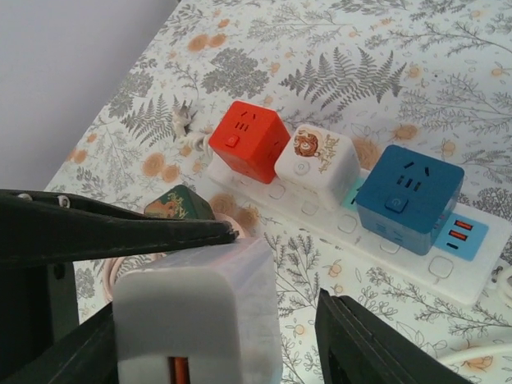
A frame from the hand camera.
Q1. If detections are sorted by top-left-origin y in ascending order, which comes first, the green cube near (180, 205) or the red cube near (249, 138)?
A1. The red cube

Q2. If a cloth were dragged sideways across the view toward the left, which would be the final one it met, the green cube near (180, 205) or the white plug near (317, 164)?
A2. The green cube

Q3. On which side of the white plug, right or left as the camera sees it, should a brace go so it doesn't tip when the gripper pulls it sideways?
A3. Left

